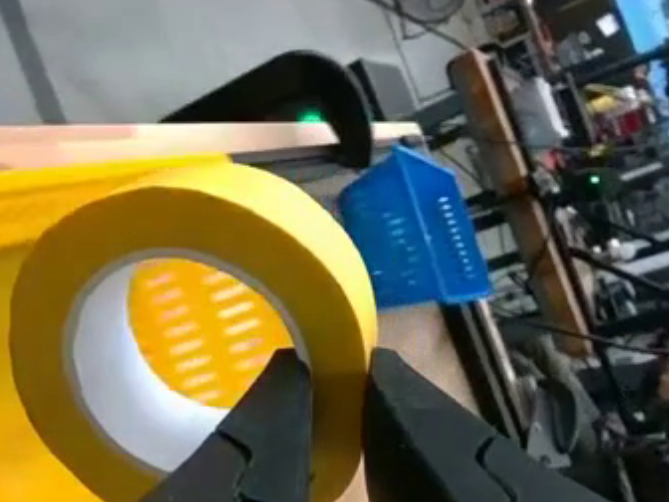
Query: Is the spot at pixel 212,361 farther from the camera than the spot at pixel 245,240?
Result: Yes
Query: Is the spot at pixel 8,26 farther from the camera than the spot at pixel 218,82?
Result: No
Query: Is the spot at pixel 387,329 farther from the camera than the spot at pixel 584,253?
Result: No
